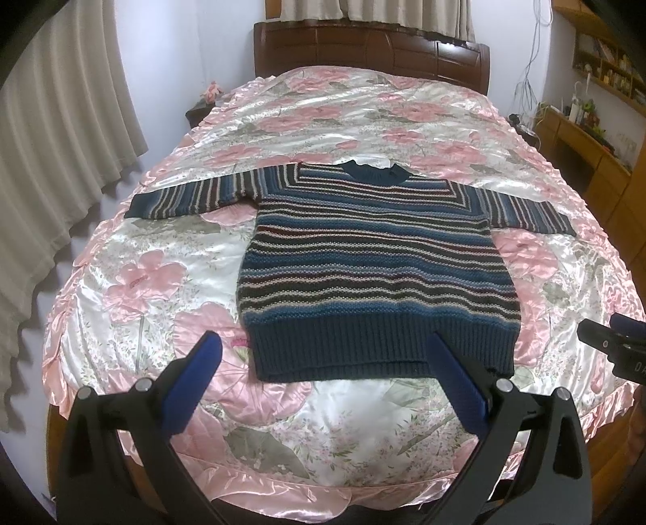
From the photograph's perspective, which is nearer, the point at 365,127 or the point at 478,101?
the point at 365,127

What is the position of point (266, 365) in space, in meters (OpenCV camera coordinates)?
(-0.074, 0.128, 0.298)

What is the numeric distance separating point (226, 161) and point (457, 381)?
781mm

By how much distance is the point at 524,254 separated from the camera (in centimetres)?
43.1

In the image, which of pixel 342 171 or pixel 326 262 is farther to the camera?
pixel 342 171

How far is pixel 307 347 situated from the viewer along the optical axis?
0.320m

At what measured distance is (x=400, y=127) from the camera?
87.4cm

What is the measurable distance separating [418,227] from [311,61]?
1.594 meters

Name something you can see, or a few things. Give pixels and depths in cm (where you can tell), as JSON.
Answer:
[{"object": "shiny pink floral satin bedspread", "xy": [153, 259], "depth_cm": 40.2}, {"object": "dark wooden headboard", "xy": [371, 49]}]

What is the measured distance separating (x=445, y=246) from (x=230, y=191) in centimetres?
50.1

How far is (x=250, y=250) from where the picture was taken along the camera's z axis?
0.416 metres

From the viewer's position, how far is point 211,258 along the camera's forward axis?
1.369 ft

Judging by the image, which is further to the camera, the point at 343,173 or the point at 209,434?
the point at 343,173

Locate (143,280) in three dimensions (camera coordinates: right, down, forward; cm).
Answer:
(-33.0, 2.8, 36.6)

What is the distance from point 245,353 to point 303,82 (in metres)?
1.432

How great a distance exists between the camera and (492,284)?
1.265 ft

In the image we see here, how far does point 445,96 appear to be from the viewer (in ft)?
3.745

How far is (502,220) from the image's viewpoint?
1.642ft
